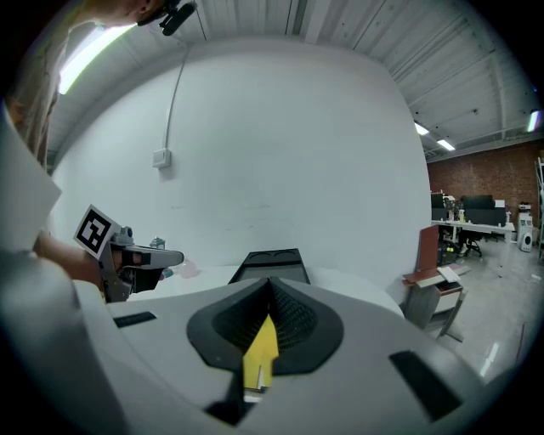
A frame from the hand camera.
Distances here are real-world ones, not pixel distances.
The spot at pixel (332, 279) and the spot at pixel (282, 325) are 384 millimeters apart.
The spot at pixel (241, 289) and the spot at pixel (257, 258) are 390 millimeters apart.
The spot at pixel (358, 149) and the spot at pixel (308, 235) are 581 millimeters apart.
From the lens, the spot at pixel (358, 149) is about 620 millimeters away.
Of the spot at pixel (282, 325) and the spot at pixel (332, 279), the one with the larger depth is the spot at pixel (332, 279).
